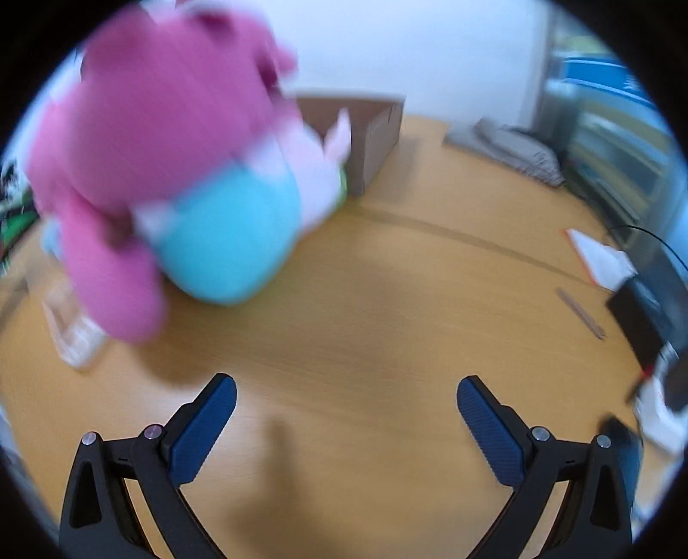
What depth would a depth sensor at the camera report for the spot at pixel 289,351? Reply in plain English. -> Approximately 16.6 centimeters.
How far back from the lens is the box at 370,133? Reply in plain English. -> 25.6 centimeters.
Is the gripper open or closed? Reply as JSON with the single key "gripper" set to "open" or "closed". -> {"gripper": "open"}
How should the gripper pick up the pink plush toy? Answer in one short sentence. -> Close gently on a narrow part that sticks out, since the body is soft and bulky.
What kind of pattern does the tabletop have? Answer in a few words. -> Light wood grain
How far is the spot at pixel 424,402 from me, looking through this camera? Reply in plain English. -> The camera is 14.7 centimeters from the spot at pixel 424,402.
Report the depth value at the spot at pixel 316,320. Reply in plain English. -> About 18.3 centimeters.
